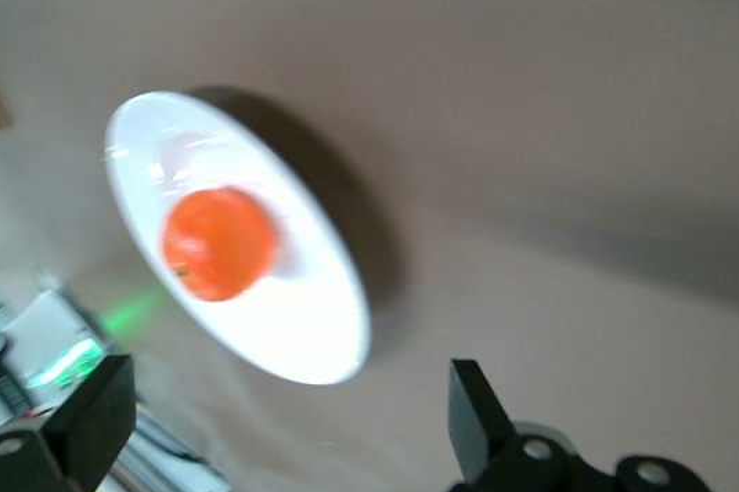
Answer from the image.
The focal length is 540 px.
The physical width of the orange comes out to 65 mm.
